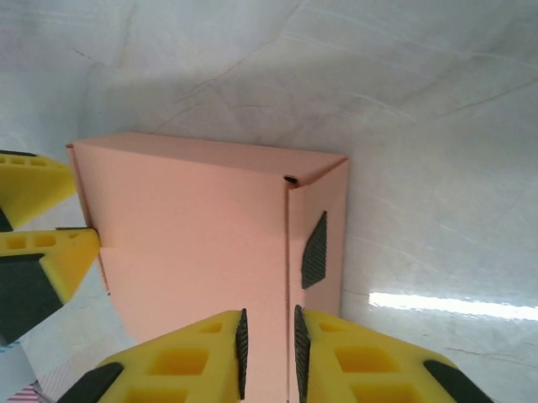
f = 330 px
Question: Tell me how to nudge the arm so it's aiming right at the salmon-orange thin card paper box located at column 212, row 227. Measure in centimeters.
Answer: 2.4 to the left; 0.2 up

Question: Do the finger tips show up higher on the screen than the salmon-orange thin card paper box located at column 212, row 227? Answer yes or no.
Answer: No

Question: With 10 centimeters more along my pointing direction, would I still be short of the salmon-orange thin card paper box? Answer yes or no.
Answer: No

